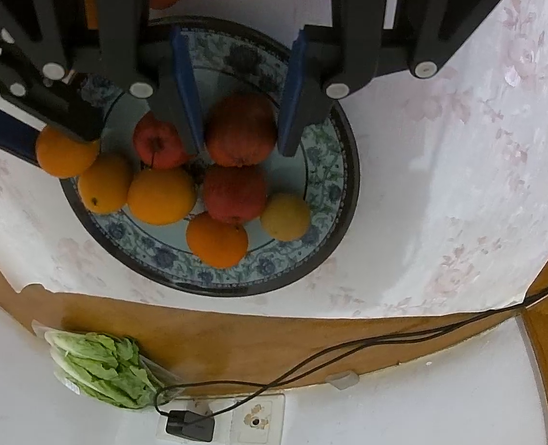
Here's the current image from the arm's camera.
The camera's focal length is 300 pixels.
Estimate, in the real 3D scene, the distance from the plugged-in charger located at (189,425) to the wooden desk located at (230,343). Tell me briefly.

Approximately 0.175 m.

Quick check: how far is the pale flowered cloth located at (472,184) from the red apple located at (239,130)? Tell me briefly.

Approximately 0.142 m.

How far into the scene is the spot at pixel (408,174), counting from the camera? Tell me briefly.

The camera is 0.154 m from the spot at pixel (408,174).

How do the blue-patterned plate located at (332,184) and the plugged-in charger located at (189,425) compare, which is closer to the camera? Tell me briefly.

It looks like the blue-patterned plate is nearer.

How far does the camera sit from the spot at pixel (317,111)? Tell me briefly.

Estimated at 0.092 m.

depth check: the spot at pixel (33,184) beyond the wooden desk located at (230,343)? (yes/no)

No

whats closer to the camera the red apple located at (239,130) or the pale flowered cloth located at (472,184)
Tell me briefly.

That's the red apple.

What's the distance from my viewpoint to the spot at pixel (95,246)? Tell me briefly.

Maybe 0.214 m.

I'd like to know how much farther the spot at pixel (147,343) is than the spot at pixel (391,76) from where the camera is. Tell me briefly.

0.205 m farther.

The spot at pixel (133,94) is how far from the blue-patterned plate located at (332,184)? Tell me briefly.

Somewhere around 0.104 m.

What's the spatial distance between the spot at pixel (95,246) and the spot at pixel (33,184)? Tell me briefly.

About 0.075 m, straight-line.

